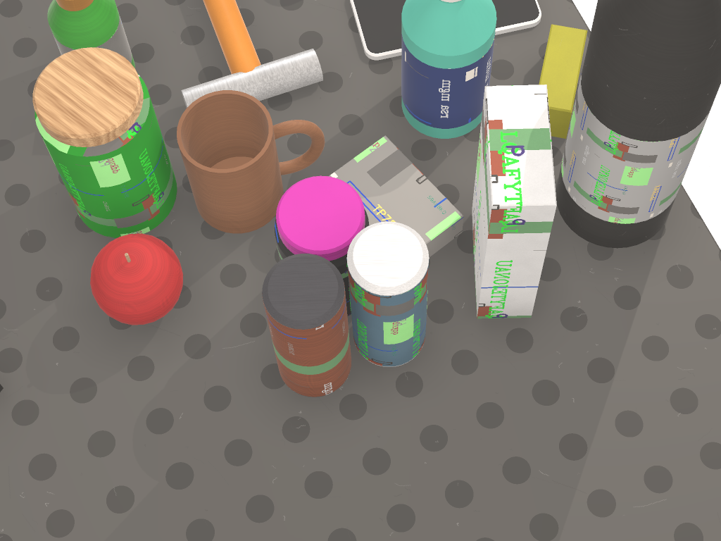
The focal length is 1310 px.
60 cm: is the box seen at (512, 199) farther than that from the camera? Yes or no?
Answer:
yes
Not the pixel distance, the real one: how far is the can seen at (308, 323) from the box seen at (512, 199)?
Answer:
around 14.9 cm
Is the jar seen at (105, 141) at less than 47 cm from the camera? Yes or no?
Answer:
no
Is it the can seen at (308, 323) or point (71, 225) that's farther from the camera?
Answer:
point (71, 225)
What's the distance from my viewpoint to point (484, 228)?
Answer:
around 87.0 cm
What depth would a depth sensor at the camera report for point (718, 151)?
Answer:
around 174.2 cm
What is the distance between the camera and point (207, 429)?
Answer:
around 93.5 cm
